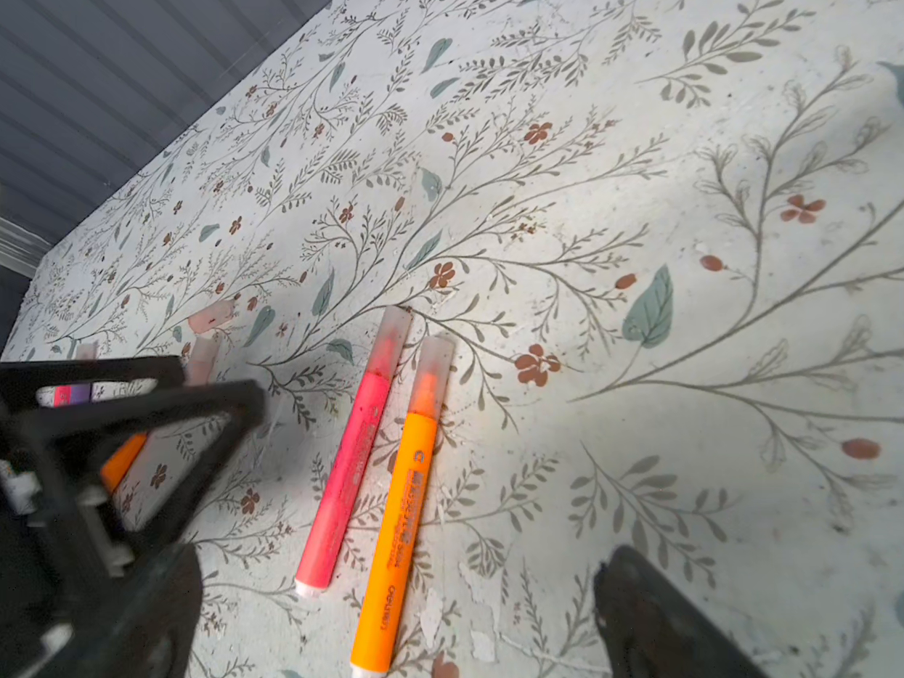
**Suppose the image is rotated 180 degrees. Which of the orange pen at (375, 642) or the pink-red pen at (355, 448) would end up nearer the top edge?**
the orange pen

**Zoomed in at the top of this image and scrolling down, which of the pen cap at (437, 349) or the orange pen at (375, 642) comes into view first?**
the pen cap

